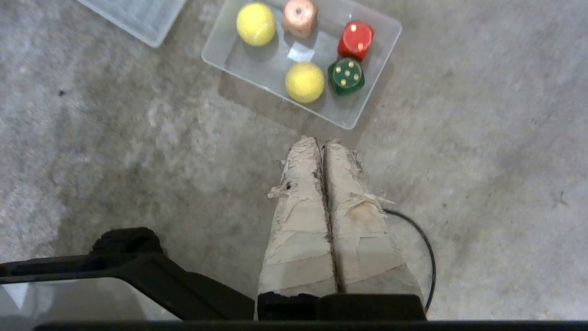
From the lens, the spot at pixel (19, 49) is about 57 cm away.
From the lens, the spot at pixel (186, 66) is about 55 cm away.
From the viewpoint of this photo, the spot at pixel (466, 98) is 52 cm away.
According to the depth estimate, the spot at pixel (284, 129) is 54 cm from the camera.
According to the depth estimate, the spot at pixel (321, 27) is 53 cm from the camera.
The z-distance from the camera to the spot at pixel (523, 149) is 52 cm.
